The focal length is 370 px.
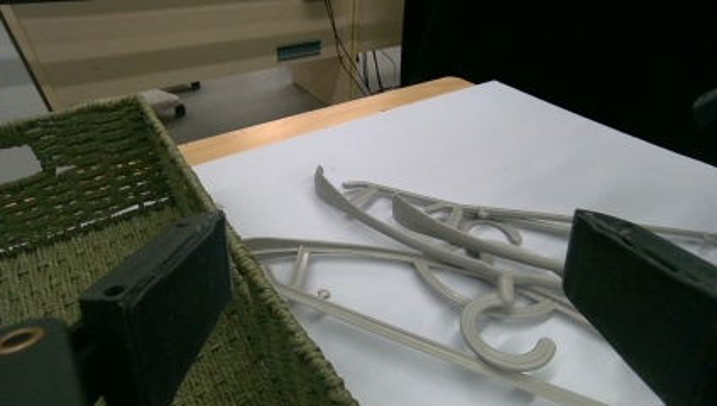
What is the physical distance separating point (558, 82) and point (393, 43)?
1.045 metres

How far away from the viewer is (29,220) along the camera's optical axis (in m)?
0.313

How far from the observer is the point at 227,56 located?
4.597ft

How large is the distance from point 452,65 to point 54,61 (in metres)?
1.298

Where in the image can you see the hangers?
(474, 254)

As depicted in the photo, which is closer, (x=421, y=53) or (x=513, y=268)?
(x=513, y=268)

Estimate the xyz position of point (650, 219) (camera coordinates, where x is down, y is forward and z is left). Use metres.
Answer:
(0.018, 0.404, -0.323)

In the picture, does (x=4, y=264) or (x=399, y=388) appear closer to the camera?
(x=399, y=388)

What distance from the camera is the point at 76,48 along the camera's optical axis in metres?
1.122

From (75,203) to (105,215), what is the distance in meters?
0.026

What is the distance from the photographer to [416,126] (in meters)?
0.551

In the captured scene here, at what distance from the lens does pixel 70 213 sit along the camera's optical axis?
1.075 ft

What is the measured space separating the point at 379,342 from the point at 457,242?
5.00 inches

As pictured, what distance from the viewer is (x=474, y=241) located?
1.129 ft

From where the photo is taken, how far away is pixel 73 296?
282 millimetres

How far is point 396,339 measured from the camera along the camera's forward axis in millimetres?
257

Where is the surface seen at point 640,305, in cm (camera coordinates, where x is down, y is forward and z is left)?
(2.0, 6.9, -5.3)

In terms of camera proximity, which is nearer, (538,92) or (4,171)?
(538,92)
